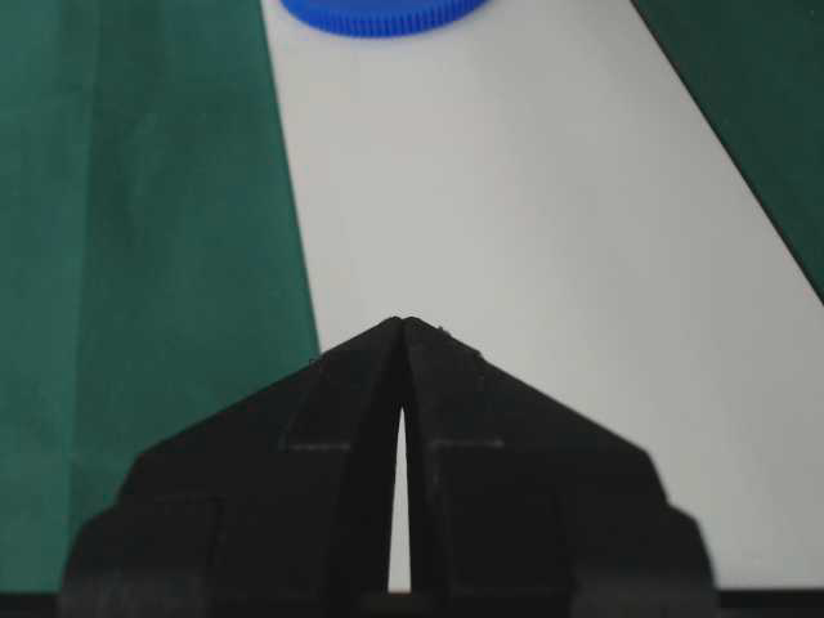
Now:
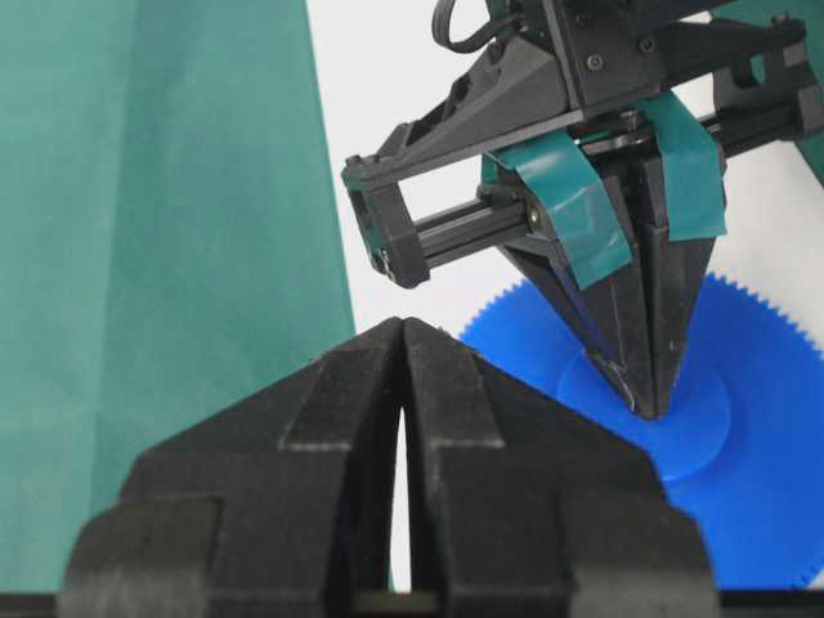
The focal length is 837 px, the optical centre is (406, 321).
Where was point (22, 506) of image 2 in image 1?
out of view
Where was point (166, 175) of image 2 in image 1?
[132, 216]
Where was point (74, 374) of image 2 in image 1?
[46, 420]
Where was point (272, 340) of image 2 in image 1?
[243, 381]
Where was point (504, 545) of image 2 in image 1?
on the gripper
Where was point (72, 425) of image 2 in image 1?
[47, 473]
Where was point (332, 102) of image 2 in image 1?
[295, 140]
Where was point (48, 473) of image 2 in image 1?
[24, 522]
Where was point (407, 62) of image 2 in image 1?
[367, 99]
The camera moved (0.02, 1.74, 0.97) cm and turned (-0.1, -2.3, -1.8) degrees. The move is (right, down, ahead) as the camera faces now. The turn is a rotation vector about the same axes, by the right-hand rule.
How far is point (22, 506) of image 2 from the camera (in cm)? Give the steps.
Match in image 1: out of view, so can't triangulate
Estimated depth ≈ 36.7 cm
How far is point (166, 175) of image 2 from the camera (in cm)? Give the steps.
Match in image 1: (132, 216)
Lens distortion: small
Without the rotation = (132, 216) rotated by (0.1, 2.3, 1.8) degrees = (172, 208)
Parallax in y = 208 - 175 = 33 px
Pixels from centre = 208 - 321 = -113 px
Depth = (focal length · move down - pixels from centre · move ahead) / parallax = (837 · 1.74 - (-113) · 0.97) / 33 = (1456.38 - (-109.61)) / 33 = 1565.99 / 33 = 47.5 cm
